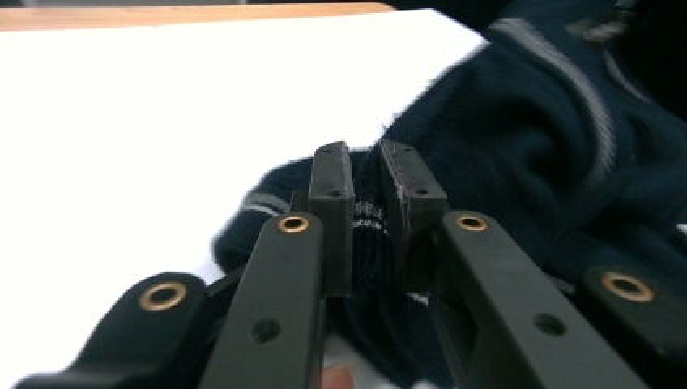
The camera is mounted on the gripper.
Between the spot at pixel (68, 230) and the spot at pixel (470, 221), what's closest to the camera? the spot at pixel (470, 221)
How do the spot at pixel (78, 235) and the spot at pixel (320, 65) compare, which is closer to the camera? the spot at pixel (78, 235)
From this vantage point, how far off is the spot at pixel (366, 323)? 12 centimeters
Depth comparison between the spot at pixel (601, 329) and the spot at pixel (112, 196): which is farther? the spot at pixel (112, 196)
